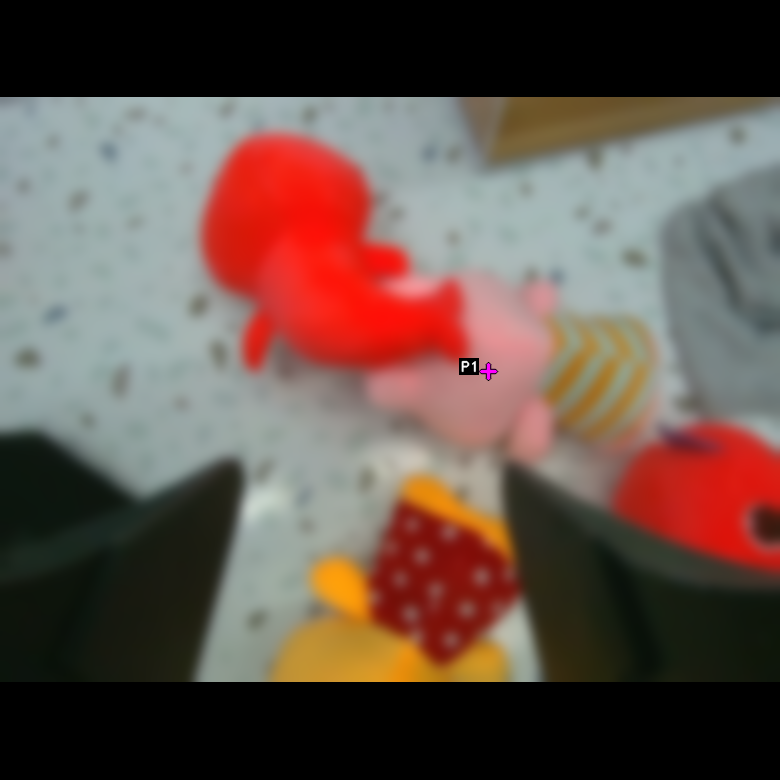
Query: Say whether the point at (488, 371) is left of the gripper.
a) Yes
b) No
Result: b
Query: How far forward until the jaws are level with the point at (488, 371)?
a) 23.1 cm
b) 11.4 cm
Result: b
